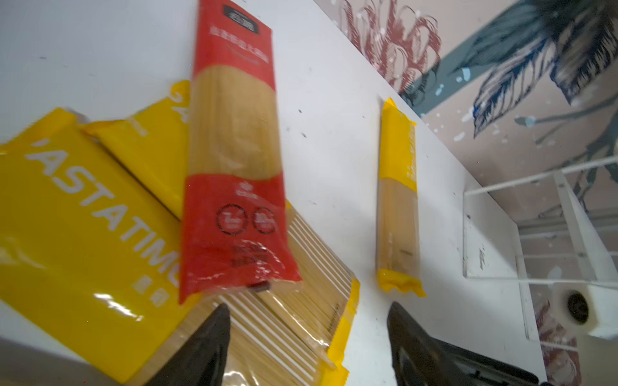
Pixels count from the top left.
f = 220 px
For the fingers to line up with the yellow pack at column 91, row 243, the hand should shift 0.130 m left.
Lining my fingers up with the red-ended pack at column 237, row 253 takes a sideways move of 0.047 m left.
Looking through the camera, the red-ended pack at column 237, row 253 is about 0.150 m away.
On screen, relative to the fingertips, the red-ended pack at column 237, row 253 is higher.
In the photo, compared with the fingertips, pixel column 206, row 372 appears lower.
